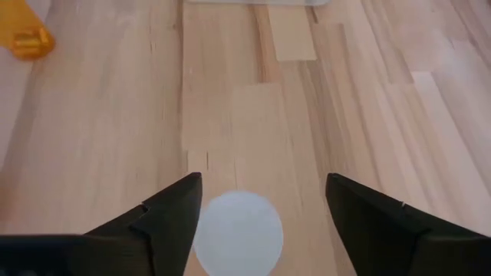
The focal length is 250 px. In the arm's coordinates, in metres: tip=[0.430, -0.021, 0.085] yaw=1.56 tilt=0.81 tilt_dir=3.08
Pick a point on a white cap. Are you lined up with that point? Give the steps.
White cap: pixel (238, 231)
Where the gripper would land if it went straight down: (261, 195)
Error right in the image ≈ -0.012 m
Error up in the image ≈ -0.018 m
Image right, in the arm's axes = (cos(yaw), sin(yaw)) = (cos(1.56), sin(1.56)) = (0.011, 1.000)
Image up, in the arm's axes = (-sin(yaw), cos(yaw)) = (-1.000, 0.011)
Move = error right · image right + error up · image up = -0.012 · (0.011, 1.000) + (-0.018) · (-1.000, 0.011) = (0.018, -0.012) m
Target = tip + move = (0.430, -0.021) + (0.018, -0.012) = (0.448, -0.033) m
Distance to move = √(0.018² + (-0.012)²) = 0.022 m
Lined up (within 0.02 m)? 0.022 ≥ 0.02, so no
